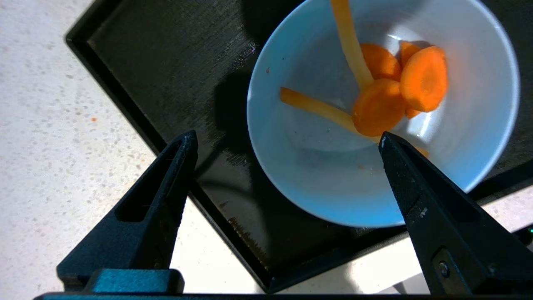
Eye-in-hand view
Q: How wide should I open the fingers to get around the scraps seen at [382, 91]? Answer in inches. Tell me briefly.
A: Approximately 1.1 inches.
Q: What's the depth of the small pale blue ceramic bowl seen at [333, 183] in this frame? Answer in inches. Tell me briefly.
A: Somewhere near 6.7 inches.
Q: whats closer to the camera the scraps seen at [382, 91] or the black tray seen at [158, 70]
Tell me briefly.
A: Should be the scraps.
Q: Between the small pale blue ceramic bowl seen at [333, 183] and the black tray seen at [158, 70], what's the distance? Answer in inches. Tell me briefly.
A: About 5.3 inches apart.
